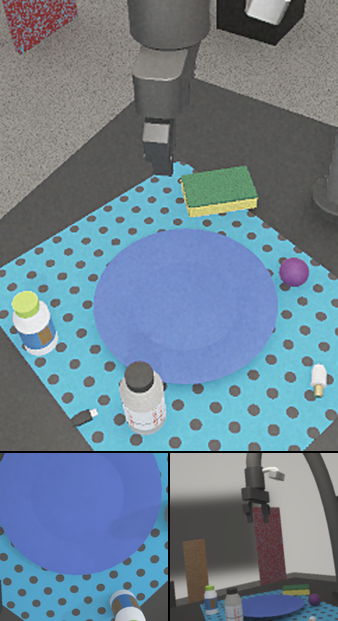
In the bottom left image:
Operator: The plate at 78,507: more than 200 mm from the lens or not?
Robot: Yep
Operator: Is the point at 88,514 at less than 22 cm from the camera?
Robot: Nope
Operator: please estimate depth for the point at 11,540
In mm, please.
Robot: ~416 mm
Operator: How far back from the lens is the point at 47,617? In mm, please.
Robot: ~478 mm
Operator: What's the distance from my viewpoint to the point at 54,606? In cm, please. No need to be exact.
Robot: ~47 cm
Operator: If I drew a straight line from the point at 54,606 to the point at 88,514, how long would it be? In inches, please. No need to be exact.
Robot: ~7 in
